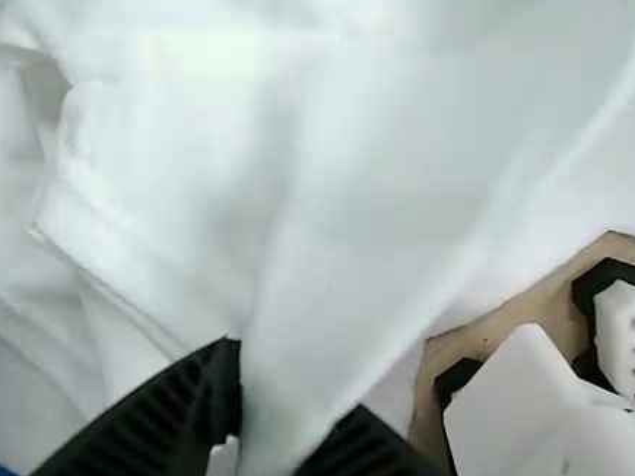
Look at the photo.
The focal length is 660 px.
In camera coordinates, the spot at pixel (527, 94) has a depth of 15.8 centimetres.
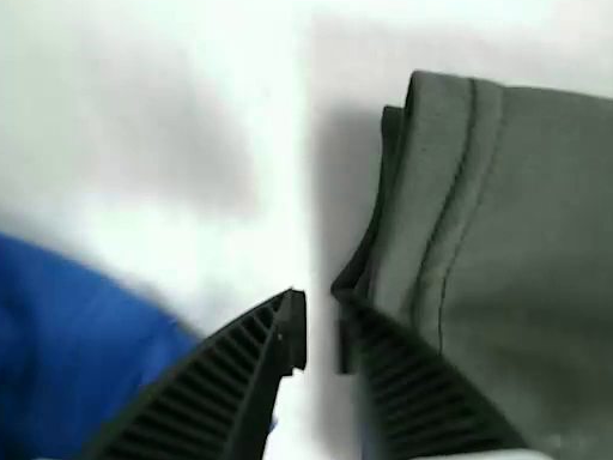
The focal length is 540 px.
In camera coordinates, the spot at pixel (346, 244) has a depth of 15.6 centimetres.
